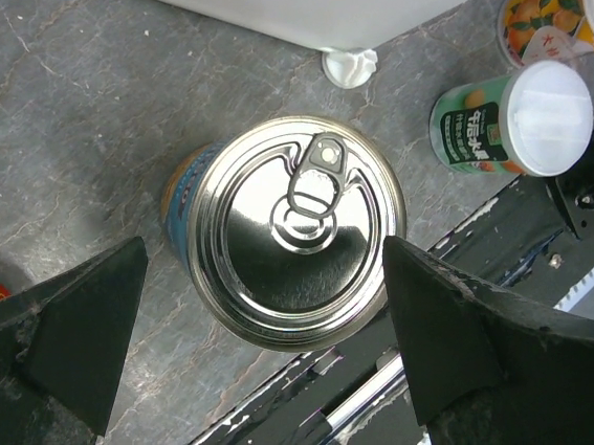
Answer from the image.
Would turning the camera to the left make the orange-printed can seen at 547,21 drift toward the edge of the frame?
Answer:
Yes
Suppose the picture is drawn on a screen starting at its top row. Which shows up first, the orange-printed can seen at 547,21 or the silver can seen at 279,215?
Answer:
The orange-printed can
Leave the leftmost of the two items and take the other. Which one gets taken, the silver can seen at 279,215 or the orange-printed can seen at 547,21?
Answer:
The orange-printed can
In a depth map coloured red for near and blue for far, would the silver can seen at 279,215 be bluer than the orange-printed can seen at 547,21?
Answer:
No
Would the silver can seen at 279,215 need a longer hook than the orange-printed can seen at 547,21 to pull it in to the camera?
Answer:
No
